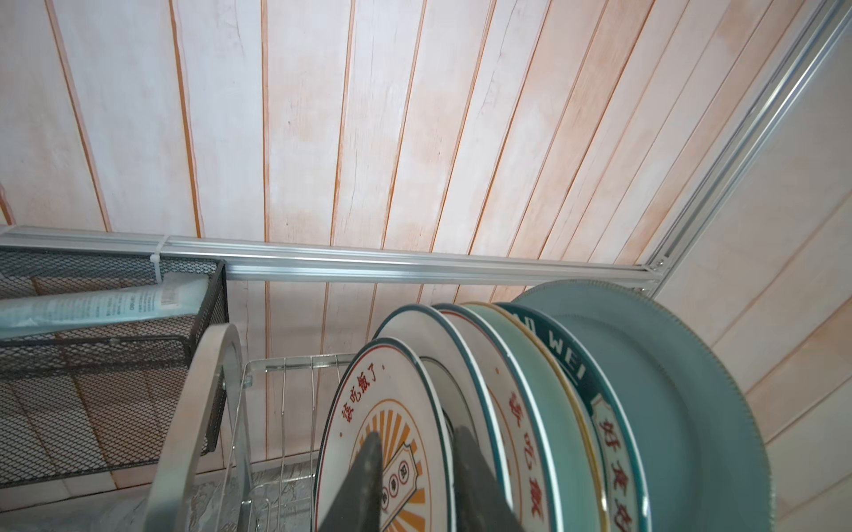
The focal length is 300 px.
**How far into the scene is the big grey-blue plate at (668, 391), counting from the camera (millimetres)?**
roughly 188 millimeters

**You're trying to reach the big grey-blue plate at (668, 391). Move left or right?**
right

